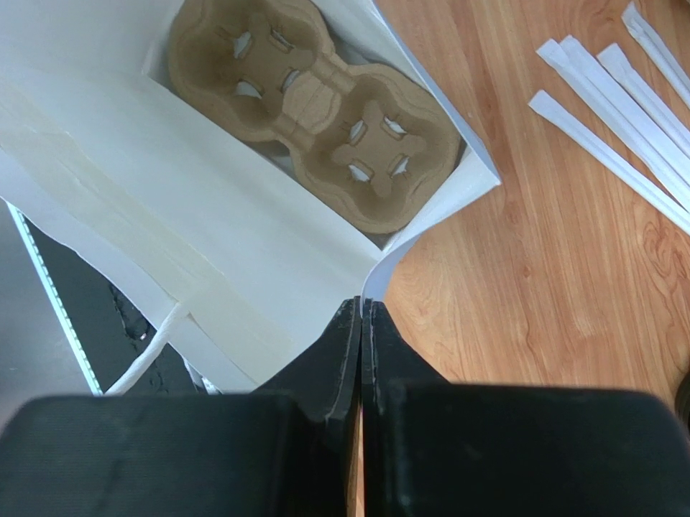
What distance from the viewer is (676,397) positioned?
35.7 centimetres

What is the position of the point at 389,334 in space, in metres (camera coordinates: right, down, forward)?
(0.011, 0.018, 0.110)

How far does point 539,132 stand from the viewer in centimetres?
34.8

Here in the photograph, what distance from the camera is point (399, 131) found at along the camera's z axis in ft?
1.13

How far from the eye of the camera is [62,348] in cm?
46.4

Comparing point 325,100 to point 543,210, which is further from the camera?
point 543,210

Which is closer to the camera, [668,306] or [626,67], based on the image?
[626,67]

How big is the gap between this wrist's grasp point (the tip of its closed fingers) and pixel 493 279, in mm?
258

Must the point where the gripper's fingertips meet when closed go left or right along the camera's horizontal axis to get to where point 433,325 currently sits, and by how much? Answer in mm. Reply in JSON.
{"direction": "right", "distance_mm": 71}

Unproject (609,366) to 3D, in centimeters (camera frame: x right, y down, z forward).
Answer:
(22.1, 9.1, 37.8)

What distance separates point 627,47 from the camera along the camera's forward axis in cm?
32.3

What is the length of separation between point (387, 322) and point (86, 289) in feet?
1.34

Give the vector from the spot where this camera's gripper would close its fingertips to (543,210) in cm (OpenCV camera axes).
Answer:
(15.3, -5.4, 21.1)

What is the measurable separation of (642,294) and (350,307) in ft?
1.07

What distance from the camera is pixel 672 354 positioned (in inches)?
14.42

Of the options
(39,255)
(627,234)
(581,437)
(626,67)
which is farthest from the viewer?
(39,255)

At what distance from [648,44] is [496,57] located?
0.11m

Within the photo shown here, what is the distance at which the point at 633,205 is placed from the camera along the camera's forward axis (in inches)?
13.67

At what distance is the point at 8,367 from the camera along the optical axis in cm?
48.1

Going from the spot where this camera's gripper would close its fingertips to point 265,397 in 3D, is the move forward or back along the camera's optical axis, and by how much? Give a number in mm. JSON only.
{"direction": "back", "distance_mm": 115}

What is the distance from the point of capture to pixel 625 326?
36.8cm

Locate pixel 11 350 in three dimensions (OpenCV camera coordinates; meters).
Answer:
(-0.336, 0.093, 0.476)

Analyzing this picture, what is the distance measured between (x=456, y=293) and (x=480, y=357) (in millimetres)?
62

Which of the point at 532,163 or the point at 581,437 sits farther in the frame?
the point at 532,163

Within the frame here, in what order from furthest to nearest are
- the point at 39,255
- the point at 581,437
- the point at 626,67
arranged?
the point at 39,255
the point at 626,67
the point at 581,437

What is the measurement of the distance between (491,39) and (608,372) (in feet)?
0.94

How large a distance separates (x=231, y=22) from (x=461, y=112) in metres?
0.19
